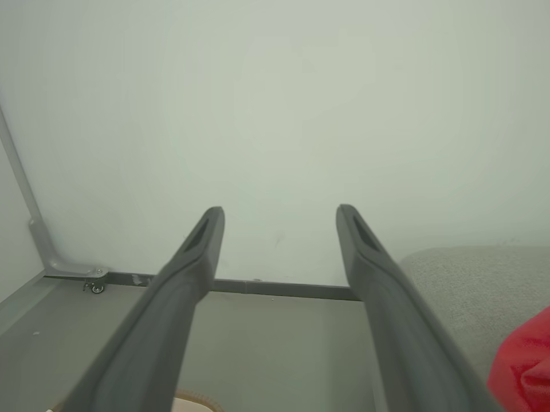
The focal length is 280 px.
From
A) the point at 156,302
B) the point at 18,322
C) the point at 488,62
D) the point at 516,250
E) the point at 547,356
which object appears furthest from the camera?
the point at 18,322

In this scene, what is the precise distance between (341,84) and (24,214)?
96.6cm

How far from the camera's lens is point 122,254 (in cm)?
88.9

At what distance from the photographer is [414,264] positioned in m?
0.435

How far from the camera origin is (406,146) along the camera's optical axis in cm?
63.7

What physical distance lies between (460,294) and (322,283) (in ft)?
1.619

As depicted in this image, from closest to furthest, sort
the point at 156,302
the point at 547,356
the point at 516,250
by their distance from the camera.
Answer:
the point at 156,302, the point at 547,356, the point at 516,250

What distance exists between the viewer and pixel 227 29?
608mm

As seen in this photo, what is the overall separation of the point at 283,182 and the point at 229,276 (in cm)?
34.8

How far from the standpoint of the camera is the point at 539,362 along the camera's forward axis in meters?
0.203

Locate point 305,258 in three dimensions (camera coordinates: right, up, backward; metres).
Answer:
(0.088, -0.148, -0.791)

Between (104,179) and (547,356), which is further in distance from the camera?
(104,179)

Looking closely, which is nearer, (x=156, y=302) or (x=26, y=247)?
(x=156, y=302)

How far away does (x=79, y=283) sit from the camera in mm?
940

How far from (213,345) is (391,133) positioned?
659mm

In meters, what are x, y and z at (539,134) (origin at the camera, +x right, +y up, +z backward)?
(0.531, 0.143, -0.582)

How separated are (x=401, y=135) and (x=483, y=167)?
190 millimetres

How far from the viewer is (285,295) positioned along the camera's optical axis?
0.854 m

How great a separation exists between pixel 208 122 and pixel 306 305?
0.566 meters

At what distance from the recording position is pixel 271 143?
26.90 inches

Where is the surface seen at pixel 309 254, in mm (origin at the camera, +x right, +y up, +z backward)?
(96, -134, -785)

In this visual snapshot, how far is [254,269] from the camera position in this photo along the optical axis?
0.833 metres

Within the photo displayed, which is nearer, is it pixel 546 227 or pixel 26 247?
pixel 546 227
